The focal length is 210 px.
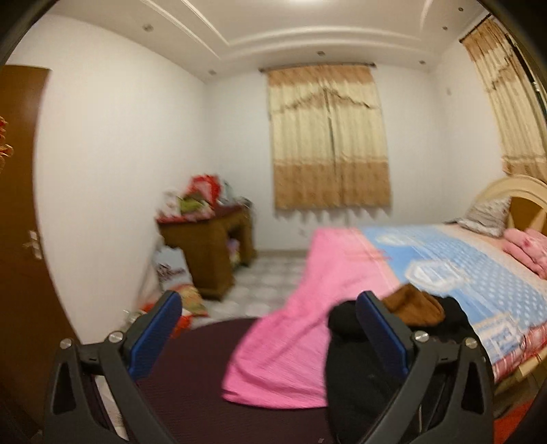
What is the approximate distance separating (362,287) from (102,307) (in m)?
1.590

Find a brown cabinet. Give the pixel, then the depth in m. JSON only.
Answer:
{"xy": [209, 253], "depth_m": 1.719}

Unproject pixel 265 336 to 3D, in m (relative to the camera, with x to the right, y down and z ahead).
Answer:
(-0.006, 0.290, 0.534)

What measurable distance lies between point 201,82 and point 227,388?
10.270 ft

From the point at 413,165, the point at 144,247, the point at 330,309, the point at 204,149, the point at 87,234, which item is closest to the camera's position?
the point at 330,309

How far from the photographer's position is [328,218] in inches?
95.85

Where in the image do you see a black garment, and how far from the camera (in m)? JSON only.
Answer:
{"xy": [362, 376], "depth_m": 0.329}

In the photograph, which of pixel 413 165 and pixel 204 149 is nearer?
pixel 413 165

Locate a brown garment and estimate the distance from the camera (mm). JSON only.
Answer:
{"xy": [414, 307], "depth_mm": 474}

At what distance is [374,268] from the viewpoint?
89.3cm

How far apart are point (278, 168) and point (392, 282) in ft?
6.419

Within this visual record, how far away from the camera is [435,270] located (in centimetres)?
73.5

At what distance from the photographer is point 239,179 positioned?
258.8cm

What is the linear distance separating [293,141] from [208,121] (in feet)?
3.942

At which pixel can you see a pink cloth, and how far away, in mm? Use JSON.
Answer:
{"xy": [294, 342], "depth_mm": 502}

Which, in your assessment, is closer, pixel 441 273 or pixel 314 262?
pixel 441 273

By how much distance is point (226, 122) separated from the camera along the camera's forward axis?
2426mm

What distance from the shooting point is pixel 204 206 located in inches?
73.12

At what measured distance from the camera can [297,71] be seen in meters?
2.008

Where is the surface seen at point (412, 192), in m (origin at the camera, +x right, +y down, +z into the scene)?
(1.747, -0.490, 2.060)

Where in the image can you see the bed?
(479, 273)

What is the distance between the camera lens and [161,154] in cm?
170.8
